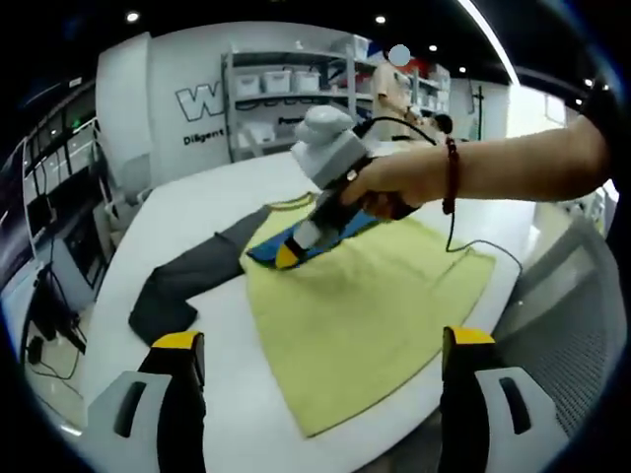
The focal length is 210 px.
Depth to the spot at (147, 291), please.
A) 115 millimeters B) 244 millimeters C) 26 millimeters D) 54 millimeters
B)
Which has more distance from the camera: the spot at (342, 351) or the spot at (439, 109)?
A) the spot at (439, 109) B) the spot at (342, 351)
A)
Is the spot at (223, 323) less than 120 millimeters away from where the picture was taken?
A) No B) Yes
A)
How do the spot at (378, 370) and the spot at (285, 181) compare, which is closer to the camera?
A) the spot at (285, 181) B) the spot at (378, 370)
B)
